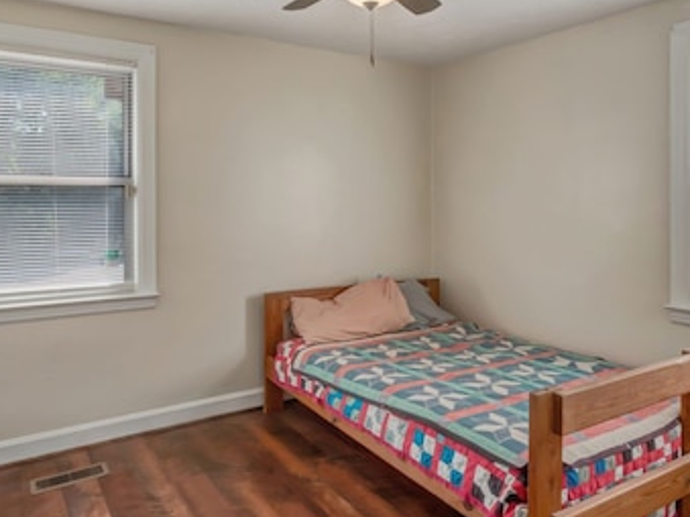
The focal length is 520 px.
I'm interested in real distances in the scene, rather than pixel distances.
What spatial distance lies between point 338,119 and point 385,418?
84.5 inches

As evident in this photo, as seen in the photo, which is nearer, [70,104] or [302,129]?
[70,104]

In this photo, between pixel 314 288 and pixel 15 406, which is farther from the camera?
pixel 314 288

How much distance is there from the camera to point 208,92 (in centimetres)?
310

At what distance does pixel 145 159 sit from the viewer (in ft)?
9.52

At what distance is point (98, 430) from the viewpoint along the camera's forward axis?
2882 mm

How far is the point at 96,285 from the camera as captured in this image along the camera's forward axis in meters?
2.86

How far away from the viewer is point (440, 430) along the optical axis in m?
2.15

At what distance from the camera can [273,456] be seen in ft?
9.25

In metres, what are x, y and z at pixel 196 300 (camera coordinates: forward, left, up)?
(3.18, 0.94, -0.25)

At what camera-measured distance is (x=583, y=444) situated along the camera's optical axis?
1976 millimetres

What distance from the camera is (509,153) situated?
3.58m

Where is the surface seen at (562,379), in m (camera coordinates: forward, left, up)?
(2.79, -1.09, -0.60)

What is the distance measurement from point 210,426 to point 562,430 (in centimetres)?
214

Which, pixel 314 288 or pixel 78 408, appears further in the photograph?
pixel 314 288

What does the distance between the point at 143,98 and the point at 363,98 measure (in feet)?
5.24

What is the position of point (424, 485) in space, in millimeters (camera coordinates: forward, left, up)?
(2194, -305, -909)

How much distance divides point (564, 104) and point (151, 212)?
2.57m

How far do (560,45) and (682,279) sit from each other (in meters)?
1.52

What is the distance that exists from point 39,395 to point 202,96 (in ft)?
6.35

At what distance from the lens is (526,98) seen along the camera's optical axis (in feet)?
11.3
